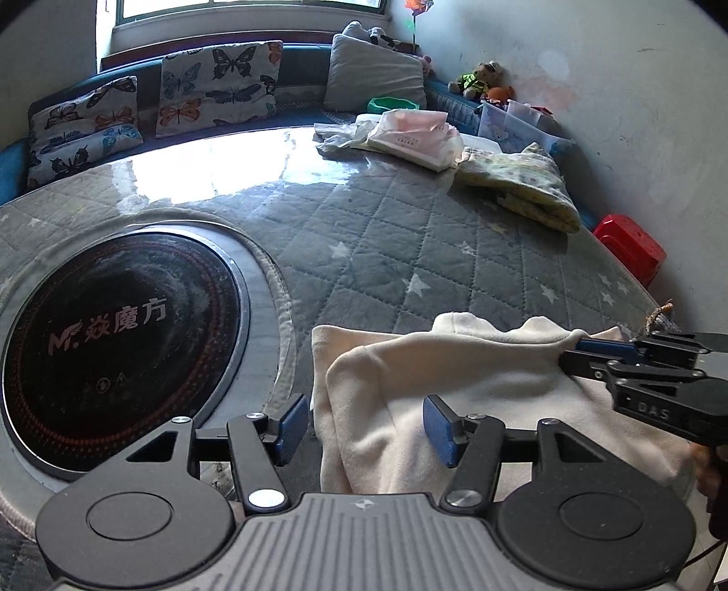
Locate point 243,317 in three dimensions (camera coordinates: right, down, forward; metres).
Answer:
(-0.087, -0.002, 0.231)

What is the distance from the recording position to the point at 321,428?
0.166m

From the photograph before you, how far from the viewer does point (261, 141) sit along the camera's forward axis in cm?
43.2

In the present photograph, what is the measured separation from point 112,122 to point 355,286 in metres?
1.670

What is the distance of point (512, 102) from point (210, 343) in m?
1.624

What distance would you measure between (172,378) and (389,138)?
0.414 m

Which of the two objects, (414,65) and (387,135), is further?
(414,65)

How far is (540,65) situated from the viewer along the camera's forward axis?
3.932ft

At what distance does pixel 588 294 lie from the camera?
318 millimetres

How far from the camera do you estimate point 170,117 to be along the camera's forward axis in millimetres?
1192

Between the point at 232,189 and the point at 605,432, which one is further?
the point at 232,189

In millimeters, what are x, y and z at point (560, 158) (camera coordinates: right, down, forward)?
(906, -749, 1253)

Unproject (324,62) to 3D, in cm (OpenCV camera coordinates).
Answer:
(-22.8, -141.9, 146.2)

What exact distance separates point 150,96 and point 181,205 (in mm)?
1523

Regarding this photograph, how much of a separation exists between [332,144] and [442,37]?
81.86 inches

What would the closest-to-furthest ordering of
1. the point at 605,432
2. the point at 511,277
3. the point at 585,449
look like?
1. the point at 585,449
2. the point at 605,432
3. the point at 511,277

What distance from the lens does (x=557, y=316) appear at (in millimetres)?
283

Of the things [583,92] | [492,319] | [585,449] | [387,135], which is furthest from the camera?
[583,92]

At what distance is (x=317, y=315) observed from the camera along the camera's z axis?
0.785 feet

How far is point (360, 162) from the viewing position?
1.373 feet

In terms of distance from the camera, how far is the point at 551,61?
3.719ft

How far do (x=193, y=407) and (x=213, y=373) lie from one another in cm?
2.7

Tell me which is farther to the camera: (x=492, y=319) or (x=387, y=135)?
(x=387, y=135)
